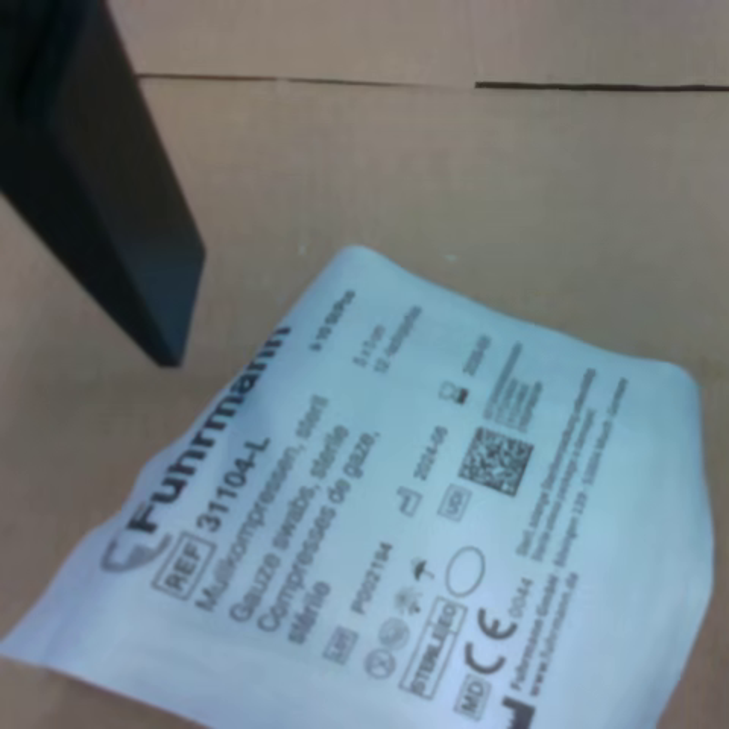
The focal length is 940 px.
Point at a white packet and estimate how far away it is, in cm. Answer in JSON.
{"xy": [433, 517], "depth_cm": 12.2}
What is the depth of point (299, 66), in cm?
20.2
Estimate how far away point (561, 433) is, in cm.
13.1
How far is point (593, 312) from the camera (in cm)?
17.6
